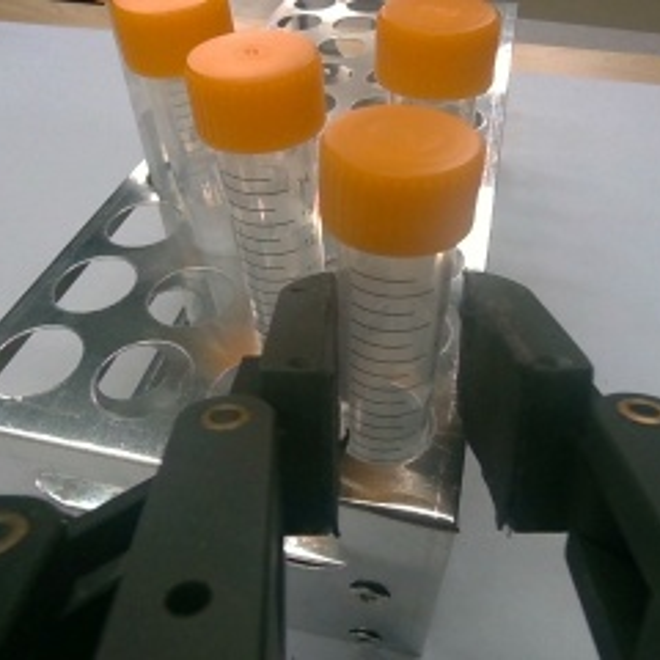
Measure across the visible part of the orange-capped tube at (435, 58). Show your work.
Real size ~ 1.9 cm
Edge pixels: (378, 55), (493, 62)
Size in pixels = sqrt((493 - 378)**2 + (62 - 55)**2) = 115 px
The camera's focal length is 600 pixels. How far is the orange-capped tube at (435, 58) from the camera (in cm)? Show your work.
Depth = focal length * real size / size in pixels = 600 * 1.9 / 115 = 9.9 cm
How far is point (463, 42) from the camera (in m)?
0.10
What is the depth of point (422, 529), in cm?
10.1
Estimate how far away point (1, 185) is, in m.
0.29
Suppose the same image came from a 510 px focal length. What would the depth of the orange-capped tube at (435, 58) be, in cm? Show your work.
Depth = focal length * real size / size in pixels = 510 * 1.9 / 115 = 8.4 cm
